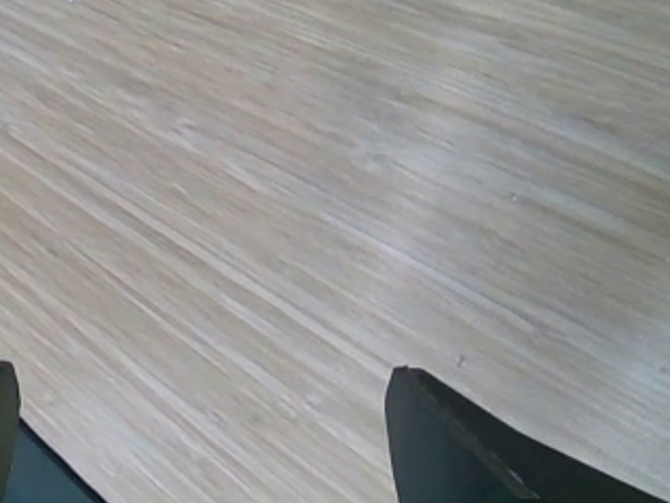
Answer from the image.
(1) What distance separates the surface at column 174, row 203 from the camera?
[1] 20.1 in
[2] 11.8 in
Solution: [2]
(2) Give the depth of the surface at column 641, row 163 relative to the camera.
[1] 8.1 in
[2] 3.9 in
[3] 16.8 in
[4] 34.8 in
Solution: [1]
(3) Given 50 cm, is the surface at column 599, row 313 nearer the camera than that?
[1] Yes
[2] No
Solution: [1]
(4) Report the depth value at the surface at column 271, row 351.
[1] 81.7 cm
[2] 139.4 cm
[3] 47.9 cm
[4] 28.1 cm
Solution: [4]
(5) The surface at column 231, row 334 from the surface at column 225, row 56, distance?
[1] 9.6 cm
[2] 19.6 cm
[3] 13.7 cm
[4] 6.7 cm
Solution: [1]
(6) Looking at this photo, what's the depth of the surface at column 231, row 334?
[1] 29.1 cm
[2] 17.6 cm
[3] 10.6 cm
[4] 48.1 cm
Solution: [1]
